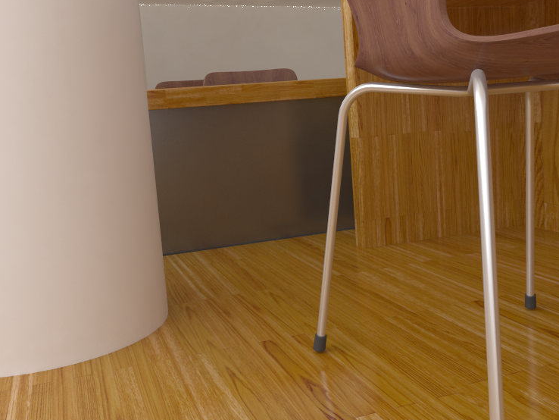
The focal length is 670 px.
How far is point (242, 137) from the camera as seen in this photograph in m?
1.72

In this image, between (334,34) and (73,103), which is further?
(334,34)

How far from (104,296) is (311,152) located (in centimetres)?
89

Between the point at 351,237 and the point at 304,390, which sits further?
the point at 351,237

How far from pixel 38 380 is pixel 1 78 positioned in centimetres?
41

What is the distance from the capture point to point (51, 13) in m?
0.92

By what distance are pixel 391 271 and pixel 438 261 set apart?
120 mm

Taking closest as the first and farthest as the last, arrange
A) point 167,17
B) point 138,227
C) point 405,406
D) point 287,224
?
point 405,406 → point 138,227 → point 287,224 → point 167,17

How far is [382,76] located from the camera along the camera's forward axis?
0.81 metres

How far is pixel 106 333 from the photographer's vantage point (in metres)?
1.02

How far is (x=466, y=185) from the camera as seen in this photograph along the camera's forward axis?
1.66 meters

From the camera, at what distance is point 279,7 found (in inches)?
506

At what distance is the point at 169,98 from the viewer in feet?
5.37

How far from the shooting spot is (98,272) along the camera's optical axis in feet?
3.28

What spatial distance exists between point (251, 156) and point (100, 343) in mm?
820

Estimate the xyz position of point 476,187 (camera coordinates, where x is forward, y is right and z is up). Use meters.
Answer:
(1.67, 0.49, 0.06)

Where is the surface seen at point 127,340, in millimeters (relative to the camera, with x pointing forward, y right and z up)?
(1046, -234, -201)

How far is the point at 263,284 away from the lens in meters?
1.34

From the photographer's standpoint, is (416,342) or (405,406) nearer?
(405,406)

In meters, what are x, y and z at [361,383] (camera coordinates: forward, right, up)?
(0.84, 0.10, -0.22)

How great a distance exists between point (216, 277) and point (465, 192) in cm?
66

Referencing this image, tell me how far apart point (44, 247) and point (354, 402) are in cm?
48

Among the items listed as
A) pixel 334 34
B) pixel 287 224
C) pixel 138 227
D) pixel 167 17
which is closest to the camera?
pixel 138 227
